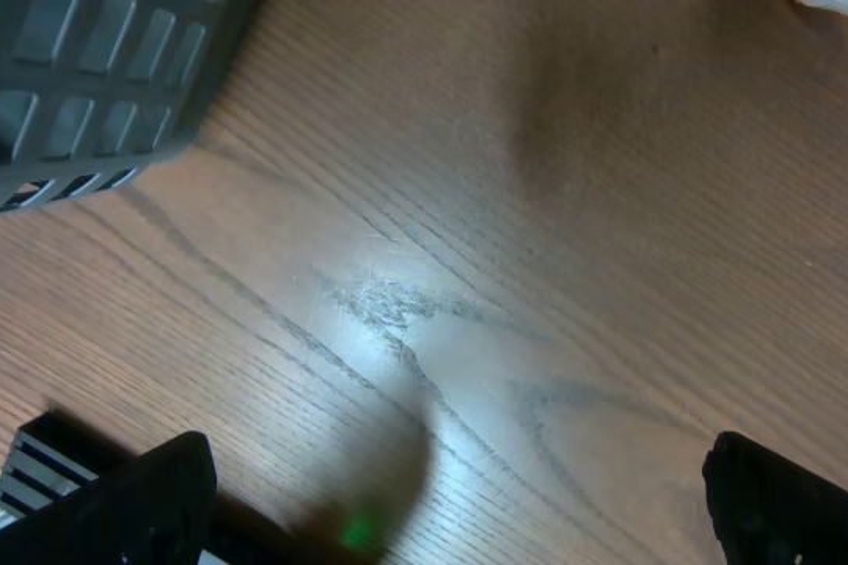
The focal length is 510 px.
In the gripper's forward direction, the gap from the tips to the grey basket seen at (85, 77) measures 0.10 meters.
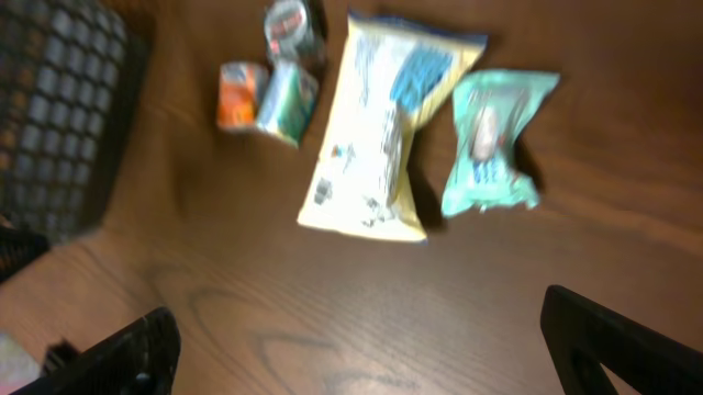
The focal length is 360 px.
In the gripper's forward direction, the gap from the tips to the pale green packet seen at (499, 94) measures 0.22 meters.
